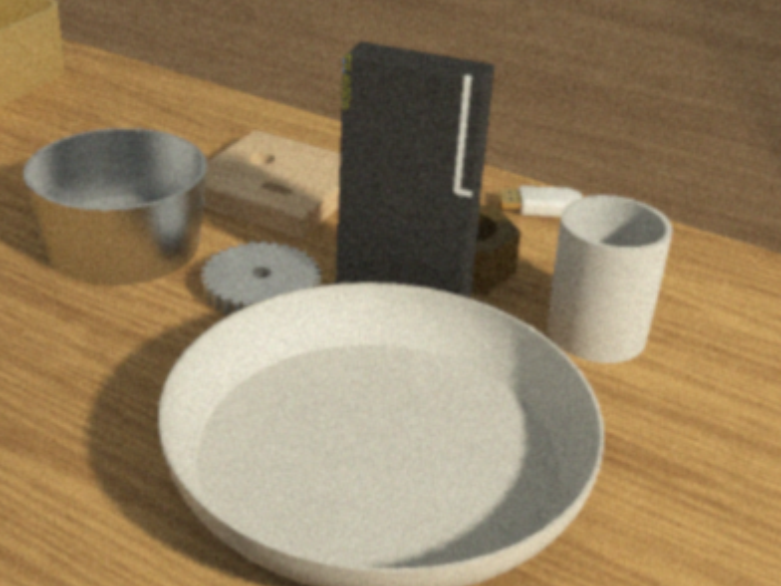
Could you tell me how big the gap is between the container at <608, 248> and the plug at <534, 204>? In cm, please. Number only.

7.0

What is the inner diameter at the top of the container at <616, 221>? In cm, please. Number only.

3.6

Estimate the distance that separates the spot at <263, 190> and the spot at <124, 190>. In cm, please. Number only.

6.2

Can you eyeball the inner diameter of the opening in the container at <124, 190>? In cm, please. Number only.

7.0

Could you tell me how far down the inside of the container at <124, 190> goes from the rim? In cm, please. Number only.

3.1

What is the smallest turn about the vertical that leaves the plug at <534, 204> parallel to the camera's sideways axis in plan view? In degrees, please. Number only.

0

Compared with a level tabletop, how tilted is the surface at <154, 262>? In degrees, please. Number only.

83

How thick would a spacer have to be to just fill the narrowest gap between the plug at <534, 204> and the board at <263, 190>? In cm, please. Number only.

6.2

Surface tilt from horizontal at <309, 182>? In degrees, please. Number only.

0

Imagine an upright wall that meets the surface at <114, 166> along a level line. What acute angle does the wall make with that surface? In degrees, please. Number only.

6

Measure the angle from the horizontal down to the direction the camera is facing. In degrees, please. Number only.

33

